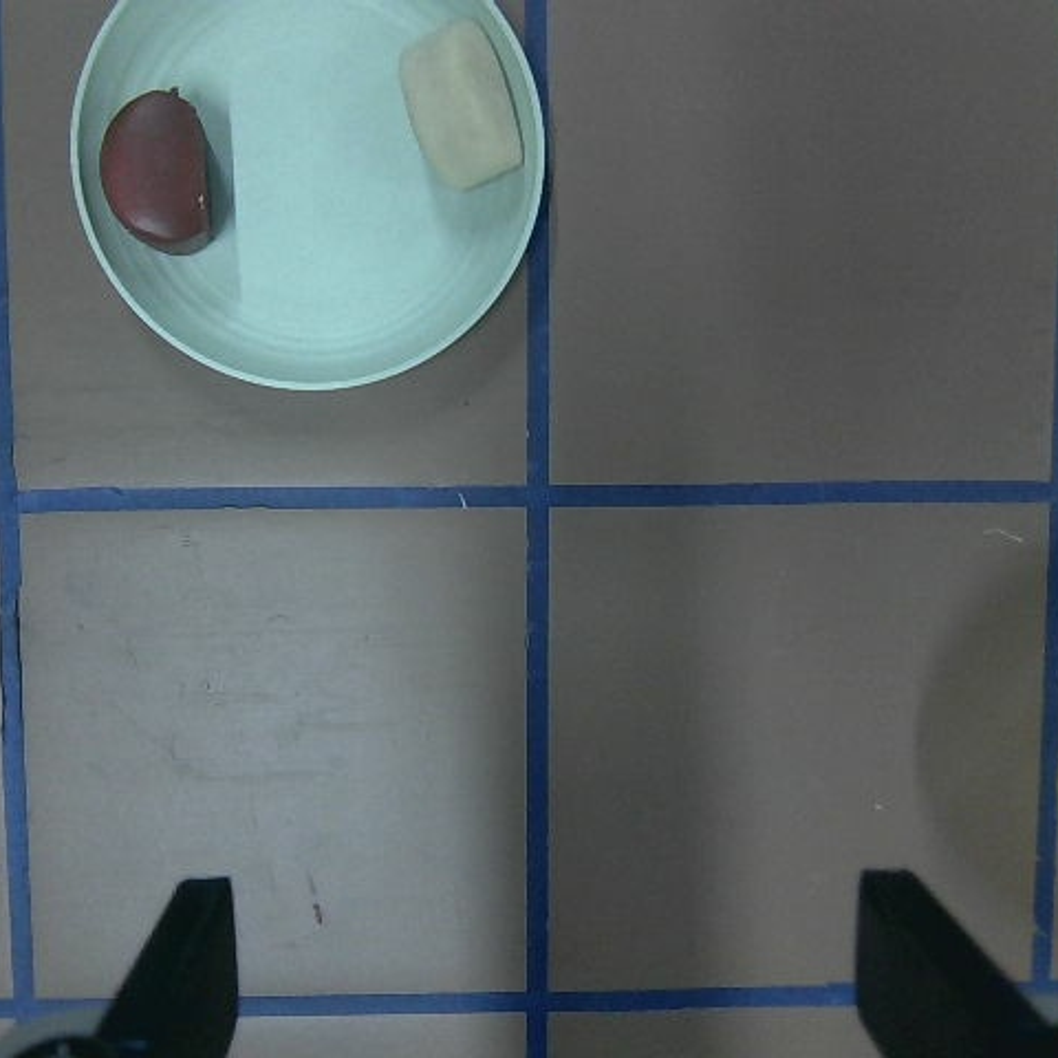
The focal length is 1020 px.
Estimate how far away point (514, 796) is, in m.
0.473
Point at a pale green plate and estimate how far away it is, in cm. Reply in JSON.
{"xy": [349, 265], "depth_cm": 45.3}
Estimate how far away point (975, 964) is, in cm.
11.8
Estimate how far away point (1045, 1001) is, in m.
0.483
